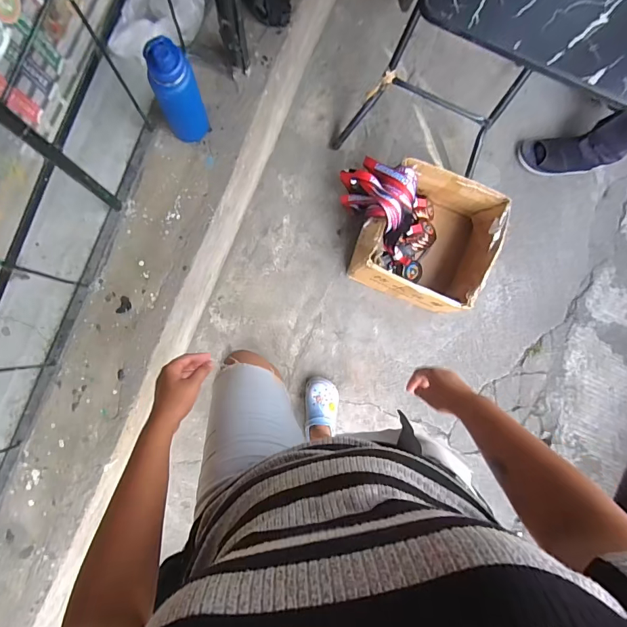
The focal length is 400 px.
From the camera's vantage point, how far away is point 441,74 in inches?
55.92

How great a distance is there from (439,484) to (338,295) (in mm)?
1011

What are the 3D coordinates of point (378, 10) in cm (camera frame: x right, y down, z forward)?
(20.2, -98.6, 139.0)

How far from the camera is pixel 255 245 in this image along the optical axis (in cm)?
133.3

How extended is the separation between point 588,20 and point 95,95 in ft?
3.188

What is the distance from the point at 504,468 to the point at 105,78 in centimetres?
110.5

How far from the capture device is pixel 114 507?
404 millimetres

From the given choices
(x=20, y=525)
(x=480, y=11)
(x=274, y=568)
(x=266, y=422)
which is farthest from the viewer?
(x=20, y=525)

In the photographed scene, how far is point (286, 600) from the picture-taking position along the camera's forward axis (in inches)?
7.63

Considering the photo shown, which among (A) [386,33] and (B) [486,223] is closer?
(B) [486,223]

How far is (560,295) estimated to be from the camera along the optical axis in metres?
1.488

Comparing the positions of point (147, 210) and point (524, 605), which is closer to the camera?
point (524, 605)

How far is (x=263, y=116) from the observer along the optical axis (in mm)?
1044

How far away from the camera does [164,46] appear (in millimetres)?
729

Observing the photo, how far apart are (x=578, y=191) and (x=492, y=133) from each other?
37.2 centimetres

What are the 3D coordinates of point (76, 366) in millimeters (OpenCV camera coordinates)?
(-582, 131, 925)

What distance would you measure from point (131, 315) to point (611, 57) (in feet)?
3.394

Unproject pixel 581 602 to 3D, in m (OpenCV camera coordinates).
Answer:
(0.117, 0.128, 0.180)

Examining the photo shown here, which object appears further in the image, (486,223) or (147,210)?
(486,223)

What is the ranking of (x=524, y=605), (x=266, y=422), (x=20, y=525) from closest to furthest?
(x=524, y=605) < (x=266, y=422) < (x=20, y=525)

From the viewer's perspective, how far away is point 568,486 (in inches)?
15.27

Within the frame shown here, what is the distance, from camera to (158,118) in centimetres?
95.3

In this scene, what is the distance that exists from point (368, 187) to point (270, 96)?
0.351 meters
